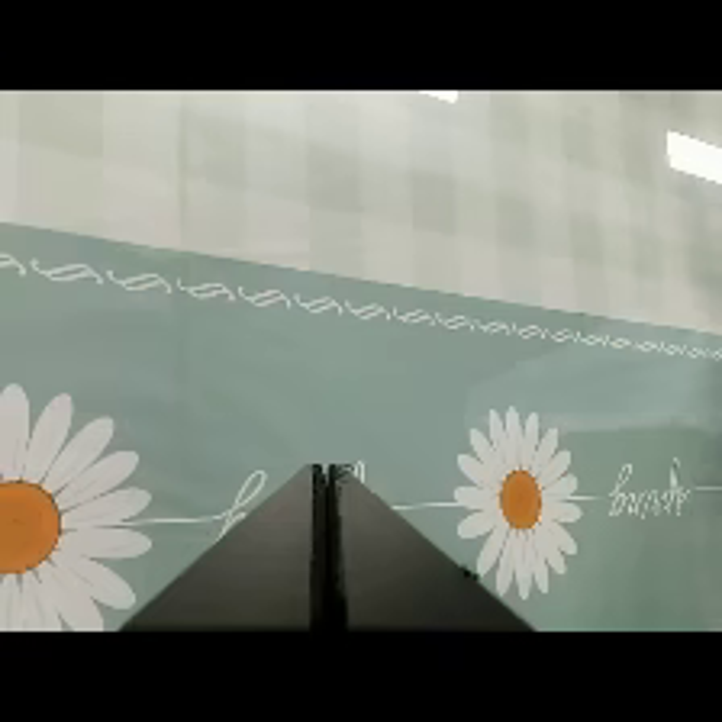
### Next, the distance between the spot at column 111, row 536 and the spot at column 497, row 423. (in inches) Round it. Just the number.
10

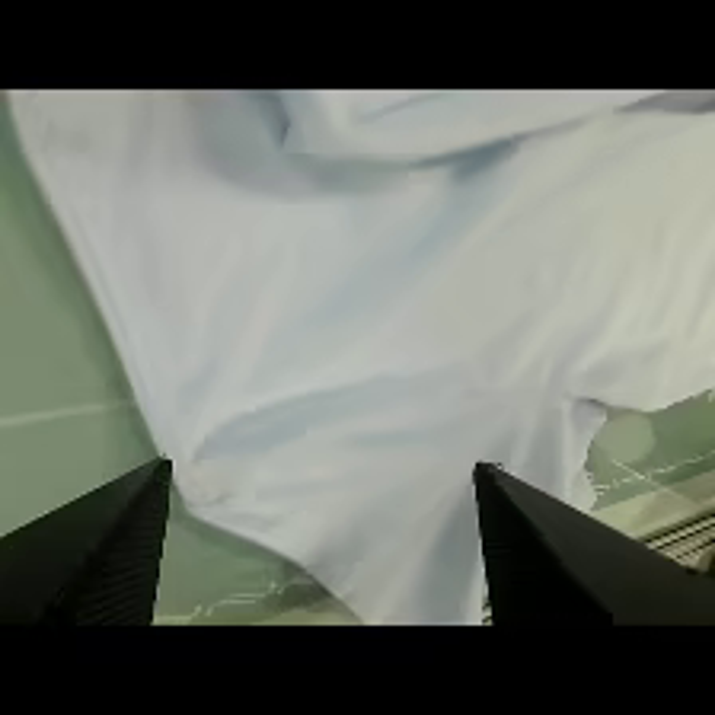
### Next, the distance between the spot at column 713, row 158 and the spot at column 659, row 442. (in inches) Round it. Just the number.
7

